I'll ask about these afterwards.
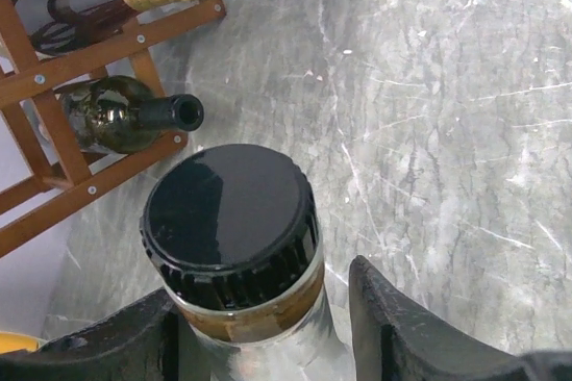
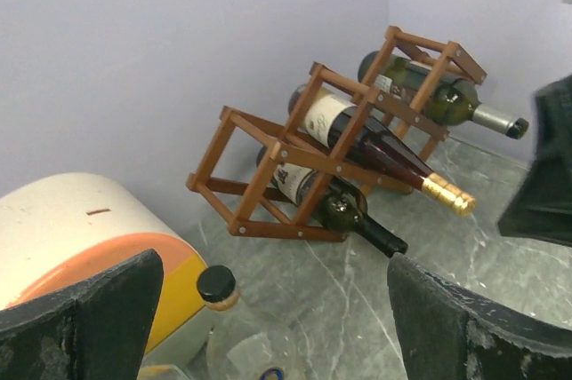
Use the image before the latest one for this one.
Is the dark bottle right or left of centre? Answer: left
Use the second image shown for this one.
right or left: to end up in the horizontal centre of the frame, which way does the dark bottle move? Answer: left
